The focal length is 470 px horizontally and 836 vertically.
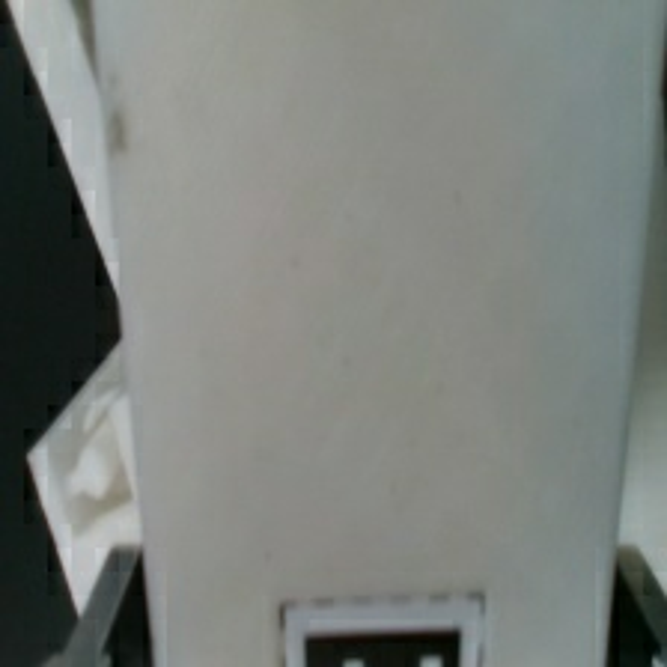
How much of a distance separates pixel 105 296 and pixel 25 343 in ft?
0.142

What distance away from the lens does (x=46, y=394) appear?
0.231m

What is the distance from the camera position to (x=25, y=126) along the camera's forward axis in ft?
0.688

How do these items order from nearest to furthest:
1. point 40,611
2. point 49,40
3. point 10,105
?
point 49,40 → point 10,105 → point 40,611

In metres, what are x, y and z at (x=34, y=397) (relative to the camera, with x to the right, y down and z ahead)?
(-0.149, 0.019, 0.232)

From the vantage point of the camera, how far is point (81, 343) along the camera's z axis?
0.743ft

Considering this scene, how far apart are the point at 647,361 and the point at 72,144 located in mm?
255

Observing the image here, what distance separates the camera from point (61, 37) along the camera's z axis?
173mm

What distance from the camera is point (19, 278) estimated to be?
22.2 cm

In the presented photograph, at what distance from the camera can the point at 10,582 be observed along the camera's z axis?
0.250 meters

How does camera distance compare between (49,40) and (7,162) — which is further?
(7,162)

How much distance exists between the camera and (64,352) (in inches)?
8.95

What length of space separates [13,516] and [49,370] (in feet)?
0.176

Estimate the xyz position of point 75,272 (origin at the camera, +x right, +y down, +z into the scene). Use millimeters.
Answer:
(-123, -15, 221)

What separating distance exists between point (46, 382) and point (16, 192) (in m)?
0.052

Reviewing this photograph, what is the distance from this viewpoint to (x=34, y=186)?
0.703 ft

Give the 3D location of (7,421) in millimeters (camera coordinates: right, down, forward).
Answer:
(-165, 26, 234)

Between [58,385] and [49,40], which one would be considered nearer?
[49,40]

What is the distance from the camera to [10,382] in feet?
0.757

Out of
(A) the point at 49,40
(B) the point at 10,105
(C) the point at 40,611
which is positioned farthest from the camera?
(C) the point at 40,611

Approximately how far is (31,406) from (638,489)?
0.302 meters

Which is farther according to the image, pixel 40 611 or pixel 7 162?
pixel 40 611

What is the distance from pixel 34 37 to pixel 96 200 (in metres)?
0.039
